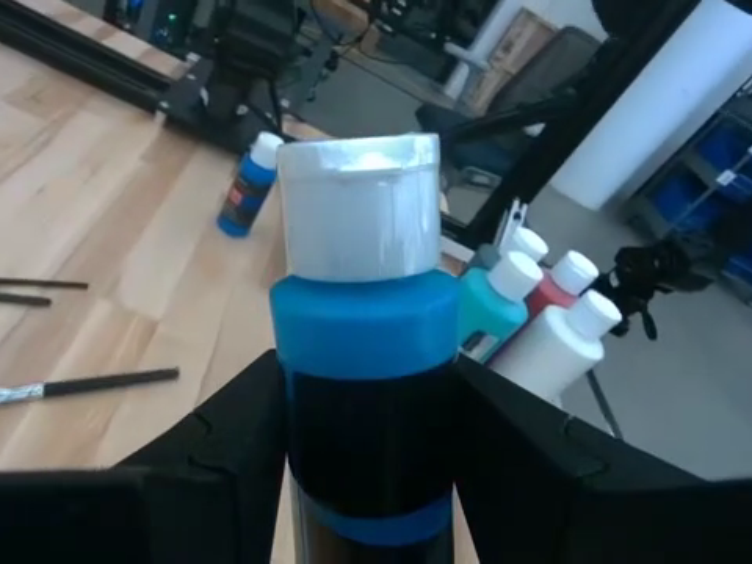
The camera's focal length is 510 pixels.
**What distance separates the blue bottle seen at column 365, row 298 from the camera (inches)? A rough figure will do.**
approx. 3in

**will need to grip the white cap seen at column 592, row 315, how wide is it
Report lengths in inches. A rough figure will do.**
approx. 1in

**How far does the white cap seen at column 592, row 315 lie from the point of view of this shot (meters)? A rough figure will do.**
approx. 0.34m

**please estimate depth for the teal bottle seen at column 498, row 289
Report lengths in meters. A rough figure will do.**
approx. 0.32m

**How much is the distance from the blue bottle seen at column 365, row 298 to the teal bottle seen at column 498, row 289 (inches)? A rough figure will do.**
approx. 10in

